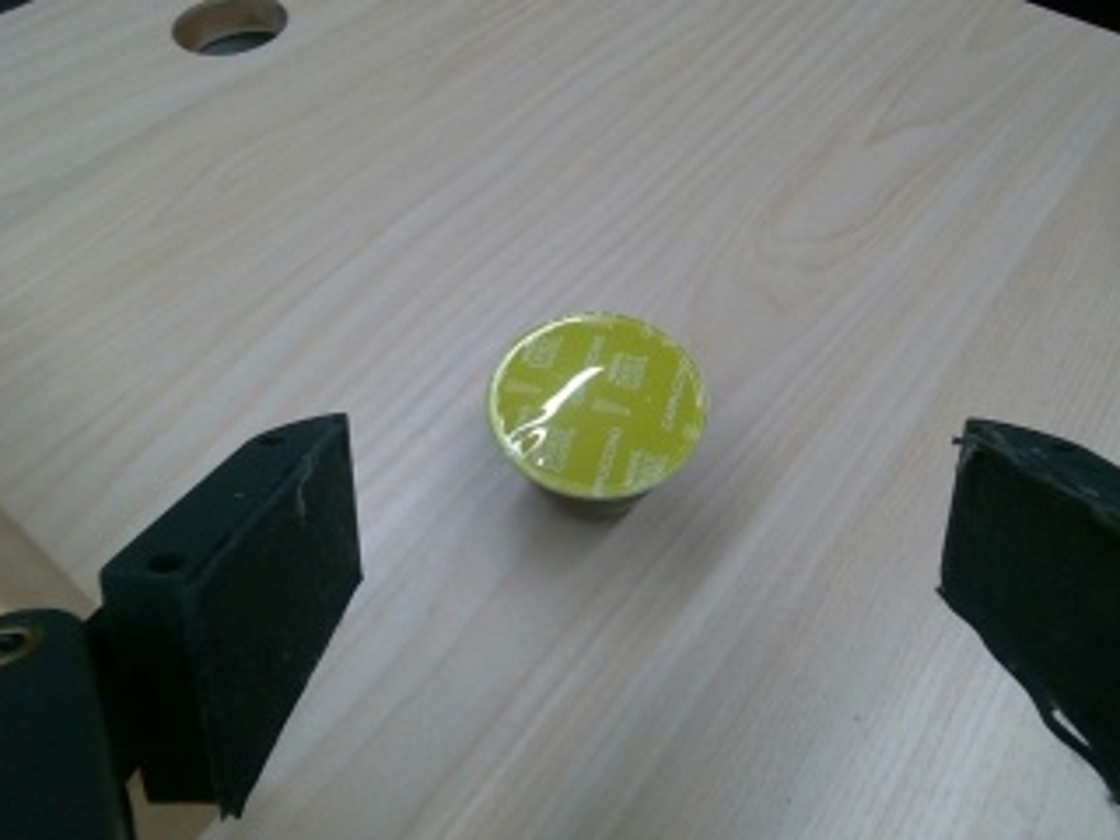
Camera-to-capsule range? -> around 18.4 cm
Hey, how wide's the capsule? -> around 5.2 cm
